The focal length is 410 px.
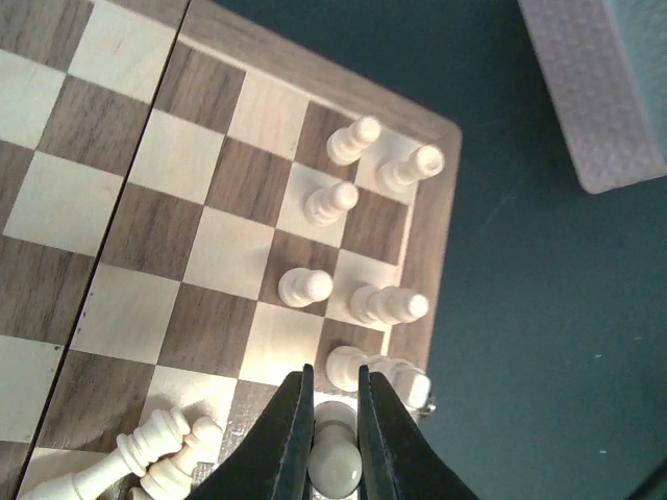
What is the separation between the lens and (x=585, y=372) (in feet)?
0.872

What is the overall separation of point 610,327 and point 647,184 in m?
0.127

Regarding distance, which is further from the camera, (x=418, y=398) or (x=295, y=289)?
(x=295, y=289)

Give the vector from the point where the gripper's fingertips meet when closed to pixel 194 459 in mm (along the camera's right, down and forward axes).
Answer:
(-48, 37, 42)

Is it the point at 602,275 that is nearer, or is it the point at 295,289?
the point at 295,289

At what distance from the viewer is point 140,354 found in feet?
0.469

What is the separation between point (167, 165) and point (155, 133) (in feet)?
0.041

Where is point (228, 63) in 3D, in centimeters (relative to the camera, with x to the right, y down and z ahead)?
(-4.4, -7.9, 16.9)

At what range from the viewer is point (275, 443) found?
60 millimetres

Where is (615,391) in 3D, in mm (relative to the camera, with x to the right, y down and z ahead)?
(191, 94, 275)

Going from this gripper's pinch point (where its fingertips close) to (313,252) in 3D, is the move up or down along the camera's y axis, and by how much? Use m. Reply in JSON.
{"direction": "up", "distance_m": 0.033}

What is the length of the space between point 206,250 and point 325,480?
0.102 metres

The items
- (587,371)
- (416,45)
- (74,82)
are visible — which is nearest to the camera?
(74,82)

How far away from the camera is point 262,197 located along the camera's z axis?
0.168 meters

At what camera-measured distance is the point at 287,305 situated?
0.547 feet

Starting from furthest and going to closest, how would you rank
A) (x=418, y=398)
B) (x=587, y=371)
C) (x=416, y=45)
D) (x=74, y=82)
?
1. (x=587, y=371)
2. (x=416, y=45)
3. (x=74, y=82)
4. (x=418, y=398)

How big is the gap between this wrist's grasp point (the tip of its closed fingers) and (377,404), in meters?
0.025

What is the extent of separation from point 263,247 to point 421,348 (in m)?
0.087

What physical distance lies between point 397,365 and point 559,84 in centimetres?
25.0

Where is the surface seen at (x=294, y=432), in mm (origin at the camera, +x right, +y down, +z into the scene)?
(-6, 28, 64)

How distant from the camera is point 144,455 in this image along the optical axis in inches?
5.08

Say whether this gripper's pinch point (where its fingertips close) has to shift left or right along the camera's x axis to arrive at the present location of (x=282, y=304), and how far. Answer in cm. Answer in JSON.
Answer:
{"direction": "left", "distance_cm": 2.2}

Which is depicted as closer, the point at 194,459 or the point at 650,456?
the point at 194,459

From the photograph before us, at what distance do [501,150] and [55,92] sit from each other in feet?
0.777

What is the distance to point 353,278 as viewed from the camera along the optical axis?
0.180 m

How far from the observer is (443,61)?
0.821 ft

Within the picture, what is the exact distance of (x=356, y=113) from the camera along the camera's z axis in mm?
191
